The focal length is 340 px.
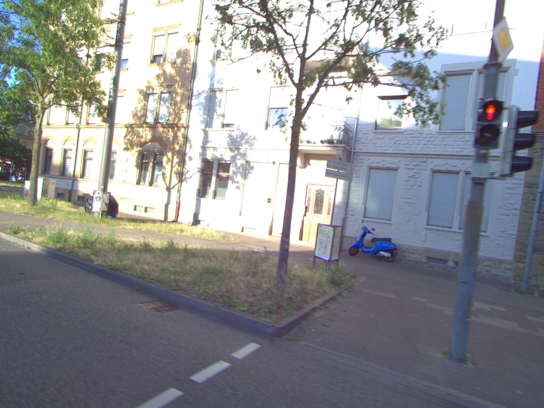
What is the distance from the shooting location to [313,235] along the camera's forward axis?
14.9 metres

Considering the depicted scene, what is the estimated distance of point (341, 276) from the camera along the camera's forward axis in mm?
7357

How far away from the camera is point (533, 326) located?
6.28 meters

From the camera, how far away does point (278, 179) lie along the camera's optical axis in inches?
627

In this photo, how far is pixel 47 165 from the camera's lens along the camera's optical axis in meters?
24.9

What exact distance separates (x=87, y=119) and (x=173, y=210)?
10286 millimetres

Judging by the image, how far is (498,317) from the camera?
6.56 meters

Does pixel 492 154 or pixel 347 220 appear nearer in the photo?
pixel 492 154

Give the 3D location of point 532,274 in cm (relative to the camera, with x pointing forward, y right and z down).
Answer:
(1113, 853, 224)

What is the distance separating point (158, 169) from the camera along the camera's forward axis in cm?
1947

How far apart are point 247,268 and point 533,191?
10144mm

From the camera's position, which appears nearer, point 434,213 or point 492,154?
point 492,154

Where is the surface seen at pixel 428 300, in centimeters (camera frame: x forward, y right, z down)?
(726, 337, 200)

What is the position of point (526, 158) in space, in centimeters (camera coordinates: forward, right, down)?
(406, 300, -52)

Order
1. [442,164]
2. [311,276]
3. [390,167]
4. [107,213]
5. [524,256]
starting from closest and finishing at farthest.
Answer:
1. [311,276]
2. [524,256]
3. [442,164]
4. [390,167]
5. [107,213]

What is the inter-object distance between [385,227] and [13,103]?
59.7 m

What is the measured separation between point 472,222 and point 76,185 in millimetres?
24336

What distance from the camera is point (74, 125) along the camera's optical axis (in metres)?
23.0

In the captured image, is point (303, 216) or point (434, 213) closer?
point (434, 213)

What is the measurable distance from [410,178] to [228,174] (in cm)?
864

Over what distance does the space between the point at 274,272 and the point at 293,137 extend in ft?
10.2

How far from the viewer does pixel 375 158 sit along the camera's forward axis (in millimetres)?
13787

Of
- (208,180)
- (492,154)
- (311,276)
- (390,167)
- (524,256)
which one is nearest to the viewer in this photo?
(492,154)
